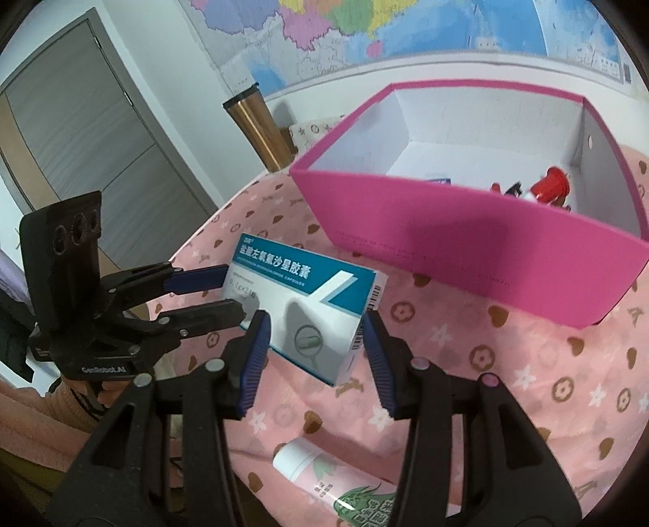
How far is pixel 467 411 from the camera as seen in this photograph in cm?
6.1

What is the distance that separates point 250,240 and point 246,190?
0.35m

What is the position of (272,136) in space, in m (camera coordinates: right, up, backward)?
(-0.089, 0.246, -0.470)

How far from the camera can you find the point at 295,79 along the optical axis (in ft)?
1.44

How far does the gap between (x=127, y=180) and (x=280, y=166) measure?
1.05 meters

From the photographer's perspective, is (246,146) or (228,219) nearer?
(228,219)

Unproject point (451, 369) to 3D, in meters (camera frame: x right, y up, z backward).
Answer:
(0.097, -0.081, -0.146)

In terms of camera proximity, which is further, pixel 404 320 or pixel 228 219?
pixel 228 219

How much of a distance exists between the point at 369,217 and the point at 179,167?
1342 millimetres

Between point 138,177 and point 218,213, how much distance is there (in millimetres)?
985

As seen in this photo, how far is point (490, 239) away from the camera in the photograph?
12.4 centimetres

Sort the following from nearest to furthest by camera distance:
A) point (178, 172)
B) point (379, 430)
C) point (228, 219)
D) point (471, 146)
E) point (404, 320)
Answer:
point (379, 430) → point (404, 320) → point (471, 146) → point (228, 219) → point (178, 172)

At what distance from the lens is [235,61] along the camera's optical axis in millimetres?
475

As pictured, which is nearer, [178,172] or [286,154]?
[286,154]

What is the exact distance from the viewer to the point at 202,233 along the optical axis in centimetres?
44.1

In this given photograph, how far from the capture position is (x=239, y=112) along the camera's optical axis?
16.32 inches

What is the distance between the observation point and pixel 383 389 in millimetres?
77

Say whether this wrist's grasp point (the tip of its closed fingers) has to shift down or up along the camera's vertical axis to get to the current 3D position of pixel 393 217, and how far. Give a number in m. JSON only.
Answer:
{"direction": "up", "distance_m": 0.065}

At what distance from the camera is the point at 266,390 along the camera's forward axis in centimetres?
19.8

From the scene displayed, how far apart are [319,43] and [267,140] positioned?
0.751 feet

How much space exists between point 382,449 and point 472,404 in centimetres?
10.8

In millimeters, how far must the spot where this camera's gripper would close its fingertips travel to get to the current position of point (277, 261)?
50

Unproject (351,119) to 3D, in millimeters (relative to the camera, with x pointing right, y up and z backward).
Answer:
(41, 158, -256)

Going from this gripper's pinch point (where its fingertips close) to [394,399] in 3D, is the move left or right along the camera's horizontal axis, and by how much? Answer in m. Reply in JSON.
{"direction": "right", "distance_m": 0.023}

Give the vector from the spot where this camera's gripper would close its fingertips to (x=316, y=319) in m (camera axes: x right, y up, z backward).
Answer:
(0.000, 0.003, 0.000)

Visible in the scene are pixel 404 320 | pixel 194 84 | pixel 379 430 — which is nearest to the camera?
pixel 379 430

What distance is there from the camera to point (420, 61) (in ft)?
0.87
